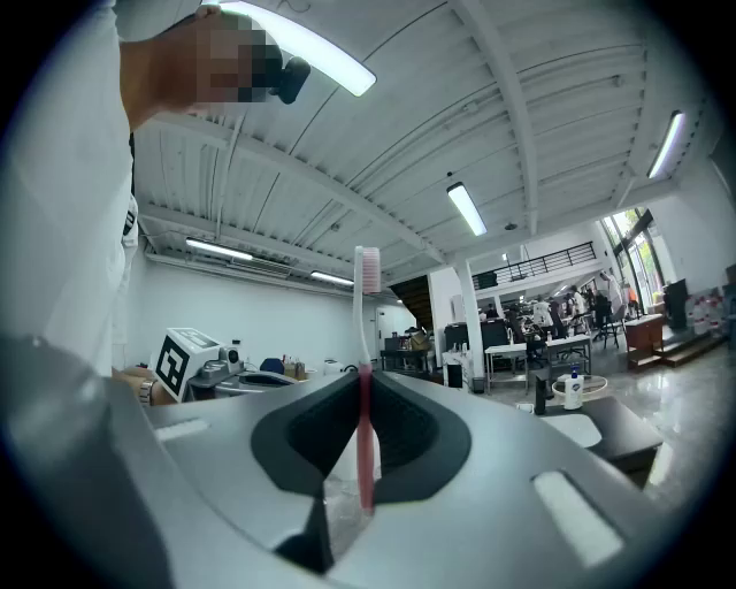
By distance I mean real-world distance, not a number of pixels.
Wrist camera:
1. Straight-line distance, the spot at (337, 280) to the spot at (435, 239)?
~7.6 feet
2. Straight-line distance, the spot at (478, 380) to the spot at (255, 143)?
~14.9 feet
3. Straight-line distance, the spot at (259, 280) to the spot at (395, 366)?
~12.9 feet
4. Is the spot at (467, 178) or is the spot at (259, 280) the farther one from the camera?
The spot at (259, 280)
